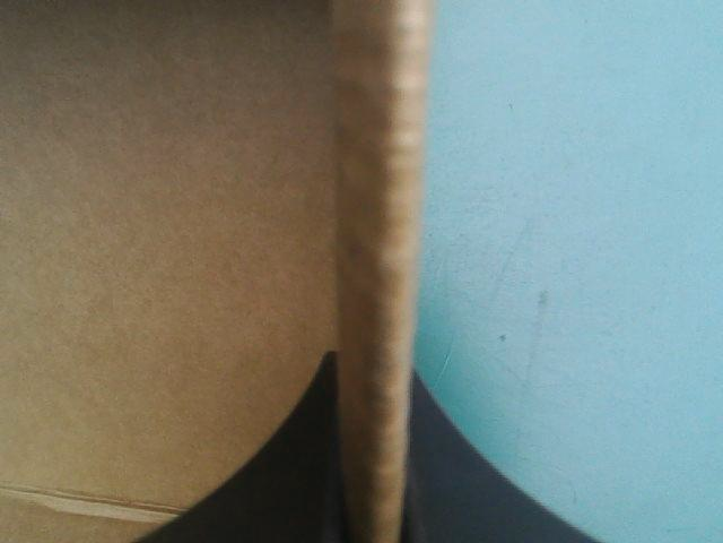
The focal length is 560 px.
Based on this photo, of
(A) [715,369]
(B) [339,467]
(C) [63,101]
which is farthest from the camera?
(A) [715,369]

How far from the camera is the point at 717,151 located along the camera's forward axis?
0.384 m

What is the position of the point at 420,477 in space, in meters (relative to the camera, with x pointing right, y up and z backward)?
(0.008, -0.031, -0.074)

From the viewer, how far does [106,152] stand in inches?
6.96

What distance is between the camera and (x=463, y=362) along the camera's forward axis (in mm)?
379

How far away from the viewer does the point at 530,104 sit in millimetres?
415

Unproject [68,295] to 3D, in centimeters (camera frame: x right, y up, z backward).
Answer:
(-9.9, -1.7, -19.1)

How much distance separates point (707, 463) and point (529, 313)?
13.4cm

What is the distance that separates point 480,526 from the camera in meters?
0.062

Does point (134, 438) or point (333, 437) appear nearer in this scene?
point (333, 437)

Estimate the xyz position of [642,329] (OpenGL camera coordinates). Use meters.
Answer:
(0.183, -0.055, -0.365)

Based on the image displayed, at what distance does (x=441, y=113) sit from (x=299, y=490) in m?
0.385

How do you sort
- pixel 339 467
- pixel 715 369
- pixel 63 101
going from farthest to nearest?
pixel 715 369
pixel 63 101
pixel 339 467

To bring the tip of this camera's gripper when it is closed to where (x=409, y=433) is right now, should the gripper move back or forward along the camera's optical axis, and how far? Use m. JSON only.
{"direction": "back", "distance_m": 0.037}

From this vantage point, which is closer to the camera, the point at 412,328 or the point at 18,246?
the point at 18,246

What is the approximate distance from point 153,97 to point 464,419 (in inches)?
11.29

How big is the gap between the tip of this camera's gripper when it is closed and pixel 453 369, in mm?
269

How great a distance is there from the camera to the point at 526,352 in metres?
0.374

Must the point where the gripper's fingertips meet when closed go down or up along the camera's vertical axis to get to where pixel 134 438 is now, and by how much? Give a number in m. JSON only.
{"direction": "down", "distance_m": 0.037}

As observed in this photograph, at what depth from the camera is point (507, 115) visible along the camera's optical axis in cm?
41.6

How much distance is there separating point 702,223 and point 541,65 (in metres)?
0.158

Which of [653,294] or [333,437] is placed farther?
[653,294]

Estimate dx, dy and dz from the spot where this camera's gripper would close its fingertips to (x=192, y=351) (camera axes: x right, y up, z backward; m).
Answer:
(-0.058, -0.004, -0.068)

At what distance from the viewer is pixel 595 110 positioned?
406mm

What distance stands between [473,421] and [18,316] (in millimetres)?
275

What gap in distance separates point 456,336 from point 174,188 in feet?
0.837

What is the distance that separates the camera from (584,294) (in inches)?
14.84
